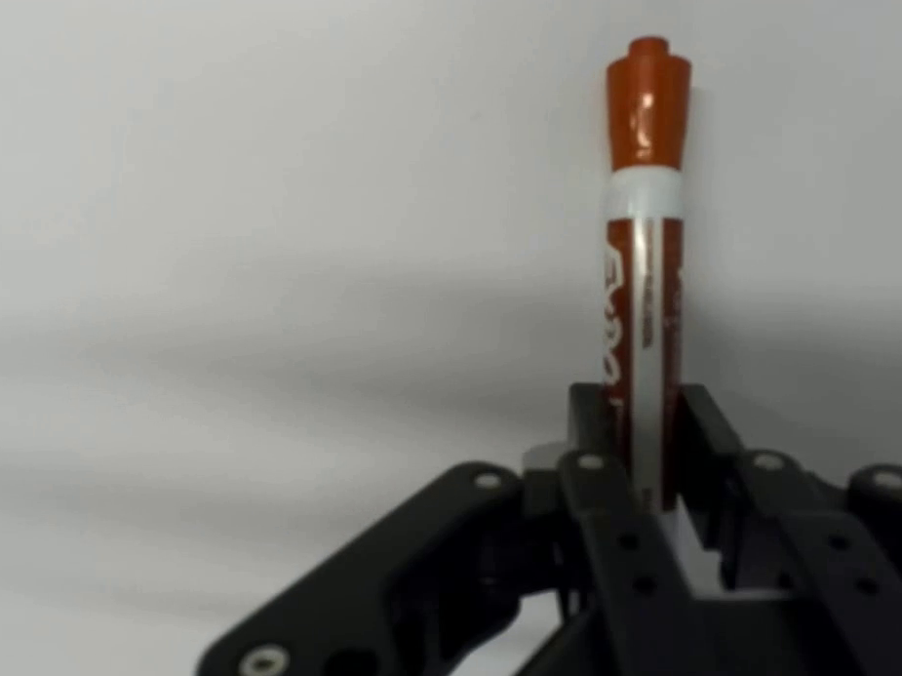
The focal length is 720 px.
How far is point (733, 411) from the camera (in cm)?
19.5
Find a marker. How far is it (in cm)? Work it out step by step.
Location: (650, 74)
Opposite edges: (605, 273), (679, 275)
Size in pixels = √((679 - 605)² + (275 - 273)²) = 74 px
Real size ≈ 1.6 cm
Distance = focal length × real size / size in pixels = 720 × 1.6 / 74 = 15.6 cm
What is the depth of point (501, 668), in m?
0.22
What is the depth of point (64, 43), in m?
0.15
